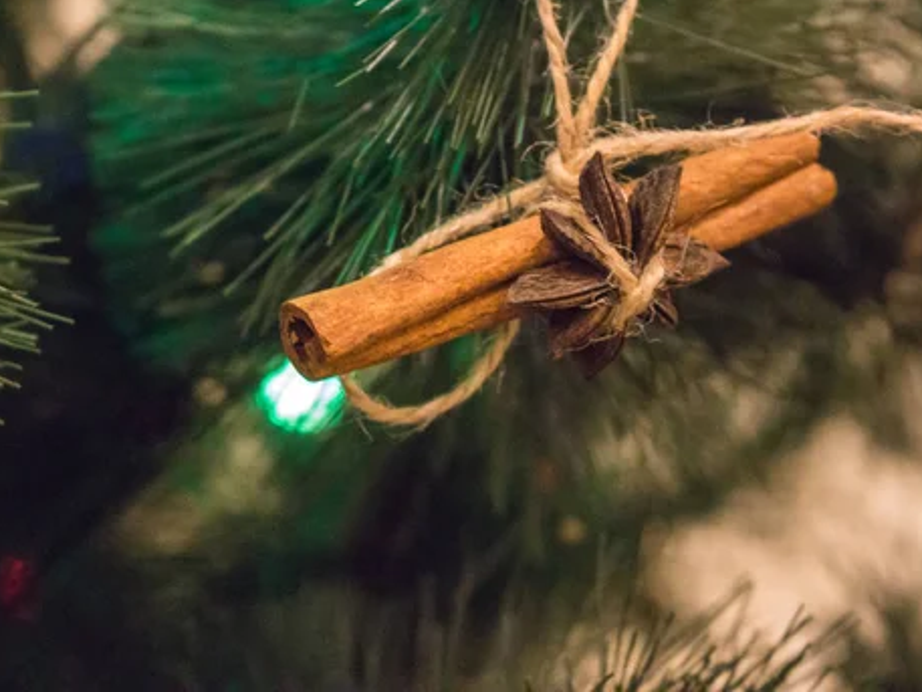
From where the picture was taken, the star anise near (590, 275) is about 22.5 cm away.
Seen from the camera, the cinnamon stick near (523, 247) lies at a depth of 23.2 cm.
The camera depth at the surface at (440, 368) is 28.4 cm.
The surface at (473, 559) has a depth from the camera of 29.1 cm.
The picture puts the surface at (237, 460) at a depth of 29.3 cm.
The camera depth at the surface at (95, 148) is 28.8 cm.
